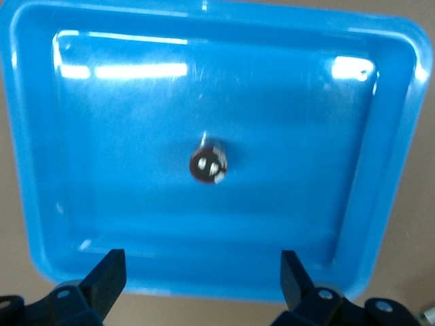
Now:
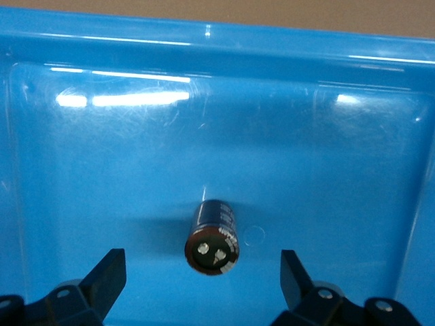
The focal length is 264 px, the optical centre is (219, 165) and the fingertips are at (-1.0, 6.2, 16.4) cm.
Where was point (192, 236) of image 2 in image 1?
[194, 155]
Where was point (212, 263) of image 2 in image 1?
[208, 175]
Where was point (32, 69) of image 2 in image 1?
[72, 34]
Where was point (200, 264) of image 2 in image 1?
[199, 175]
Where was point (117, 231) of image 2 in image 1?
[137, 161]
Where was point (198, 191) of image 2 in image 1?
[198, 132]
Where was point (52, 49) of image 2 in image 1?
[86, 17]
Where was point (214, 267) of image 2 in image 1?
[210, 176]
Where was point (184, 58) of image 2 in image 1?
[185, 26]
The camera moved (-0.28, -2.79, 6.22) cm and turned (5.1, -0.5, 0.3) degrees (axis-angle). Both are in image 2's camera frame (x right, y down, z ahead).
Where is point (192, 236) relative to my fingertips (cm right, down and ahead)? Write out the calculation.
Same point in image 1: (194, 155)
Lens distortion: small
With the camera's turn undone = (194, 155) rotated by (-5.1, 0.5, -0.3) degrees = (196, 179)
Shift in y = 179 - 236 = -57 px
Pixels from centre = 179 - 165 = 14 px
Depth = (focal length * move down - pixels from centre * move ahead) / shift = (264 * (-2.79) - 14 * 6.22) / (-57) = (-736.56 - 87.08) / (-57) = -823.64 / (-57) = 14.4 cm
Right of the camera = (x - centre x) * depth / focal length = (192 - 219) * 14.4 / 264 = -1.5 cm
Down from the camera = (y - centre y) * depth / focal length = (236 - 165) * 14.4 / 264 = 3.9 cm
Offset = (right, down, depth) - fingertips = (-1.5, 3.9, 14.4) - (-1.0, 6.2, 16.4) = (-0.5, -2.3, -2.0) cm
If I closed now, would that point be between the fingertips? no
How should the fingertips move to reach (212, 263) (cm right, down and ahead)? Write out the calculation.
Same point in image 1: (208, 175)
Lens distortion: small
With the camera's turn undone = (208, 175) rotated by (-5.1, 0.5, -0.3) degrees = (210, 199)
Shift in y = 199 - 263 = -64 px
Pixels from centre = 199 - 165 = 34 px
Depth = (focal length * move down - pixels from centre * move ahead) / shift = (264 * (-2.79) - 34 * 6.22) / (-64) = (-736.56 - 211.48) / (-64) = -948.04 / (-64) = 14.8 cm
Right of the camera = (x - centre x) * depth / focal length = (212 - 219) * 14.8 / 264 = -0.4 cm
Down from the camera = (y - centre y) * depth / focal length = (263 - 165) * 14.8 / 264 = 5.5 cm
Offset = (right, down, depth) - fingertips = (-0.4, 5.5, 14.8) - (-1.0, 6.2, 16.4) = (0.6, -0.7, -1.6) cm
If I closed now, would that point be between the fingertips? yes
